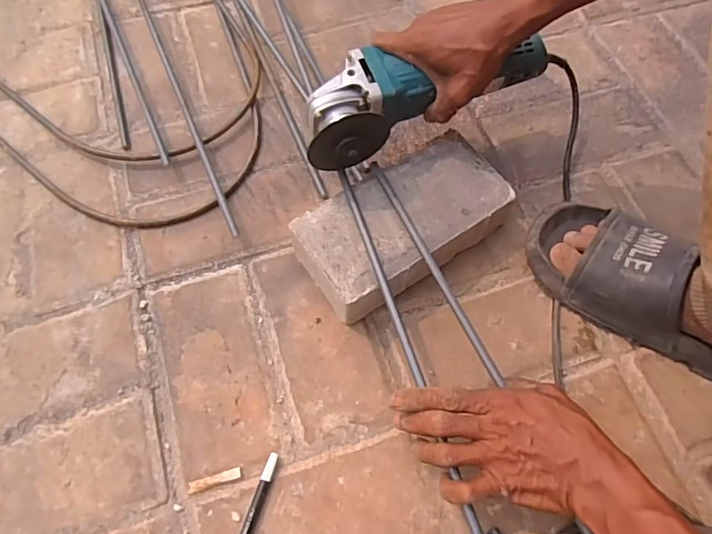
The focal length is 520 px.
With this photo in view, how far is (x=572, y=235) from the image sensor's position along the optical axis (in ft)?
1.692

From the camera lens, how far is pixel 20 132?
2.033 feet

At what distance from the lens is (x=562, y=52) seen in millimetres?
684

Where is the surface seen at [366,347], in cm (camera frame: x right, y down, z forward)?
(1.0, 7.8, 50.1)

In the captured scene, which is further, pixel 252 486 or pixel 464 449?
pixel 252 486

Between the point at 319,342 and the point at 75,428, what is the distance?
0.764 feet

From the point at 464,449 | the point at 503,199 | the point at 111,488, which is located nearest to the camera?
the point at 464,449

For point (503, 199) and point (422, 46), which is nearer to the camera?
point (422, 46)

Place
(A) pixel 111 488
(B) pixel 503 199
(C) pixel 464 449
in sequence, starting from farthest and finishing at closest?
(B) pixel 503 199 > (A) pixel 111 488 > (C) pixel 464 449

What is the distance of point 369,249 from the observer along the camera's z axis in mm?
479

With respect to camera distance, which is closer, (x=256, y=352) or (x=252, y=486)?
(x=252, y=486)

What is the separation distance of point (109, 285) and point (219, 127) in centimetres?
22.7

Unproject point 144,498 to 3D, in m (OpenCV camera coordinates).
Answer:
(-0.180, 0.197, 0.441)

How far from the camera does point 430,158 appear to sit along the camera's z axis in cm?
52.3

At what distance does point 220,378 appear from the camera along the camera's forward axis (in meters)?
0.487

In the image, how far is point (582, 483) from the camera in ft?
1.199

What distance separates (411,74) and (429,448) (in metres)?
0.325

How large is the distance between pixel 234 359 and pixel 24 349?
8.16 inches

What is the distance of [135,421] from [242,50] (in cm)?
46.2

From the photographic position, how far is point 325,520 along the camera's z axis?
1.420 ft

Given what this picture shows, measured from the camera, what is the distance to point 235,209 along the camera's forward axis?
56.6 centimetres

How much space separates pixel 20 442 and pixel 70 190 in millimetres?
270

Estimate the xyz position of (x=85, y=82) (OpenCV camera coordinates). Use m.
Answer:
(-0.342, -0.234, 0.655)
